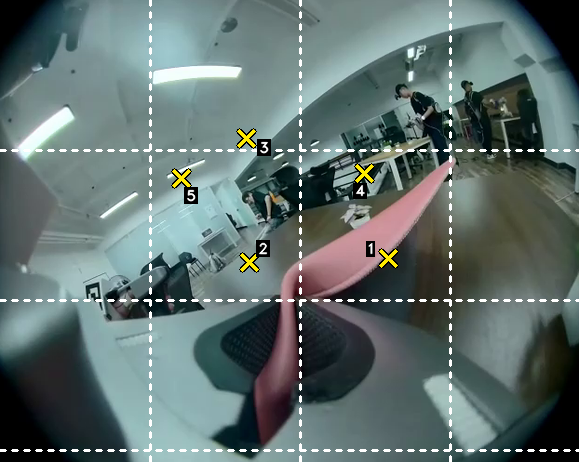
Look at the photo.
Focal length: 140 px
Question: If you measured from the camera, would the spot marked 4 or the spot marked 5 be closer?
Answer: The spot marked 4

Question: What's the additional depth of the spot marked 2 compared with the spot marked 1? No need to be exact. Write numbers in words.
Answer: Thirty-eight centimetres

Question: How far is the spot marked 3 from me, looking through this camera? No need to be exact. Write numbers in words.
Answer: Three hundred fifty-one centimetres

